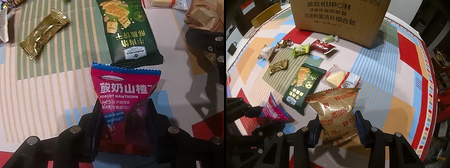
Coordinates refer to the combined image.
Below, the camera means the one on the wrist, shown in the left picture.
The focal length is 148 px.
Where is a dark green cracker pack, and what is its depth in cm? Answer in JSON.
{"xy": [126, 26], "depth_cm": 14.3}
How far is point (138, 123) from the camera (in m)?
0.093
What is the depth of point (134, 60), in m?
0.136
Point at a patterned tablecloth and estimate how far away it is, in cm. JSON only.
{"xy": [6, 94], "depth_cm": 12.0}
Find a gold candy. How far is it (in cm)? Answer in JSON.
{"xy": [44, 33], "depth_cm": 13.4}
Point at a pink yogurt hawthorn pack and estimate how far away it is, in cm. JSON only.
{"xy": [124, 88], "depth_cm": 10.6}
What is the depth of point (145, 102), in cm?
10.3
